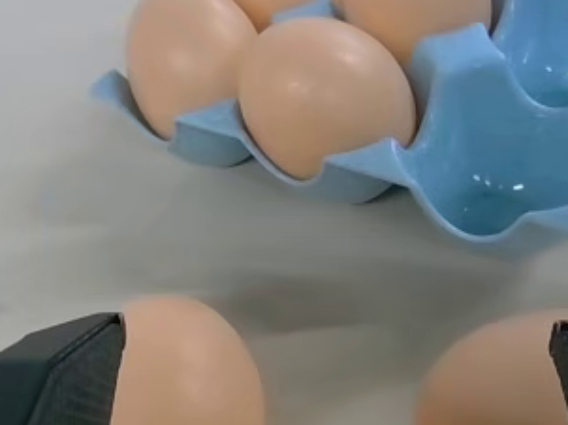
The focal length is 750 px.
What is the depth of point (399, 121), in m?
0.177
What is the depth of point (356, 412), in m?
0.151
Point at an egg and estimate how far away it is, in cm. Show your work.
Pixel: (189, 38)
Edges: (130, 82), (241, 12)
Size in the image = √((241 − 130)² + (82 − 12)²) = 131 px
True size ≈ 3.7 cm
Depth = focal length × true size / size in the image = 750 × 3.7 / 131 = 21.2 cm
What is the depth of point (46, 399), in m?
0.072
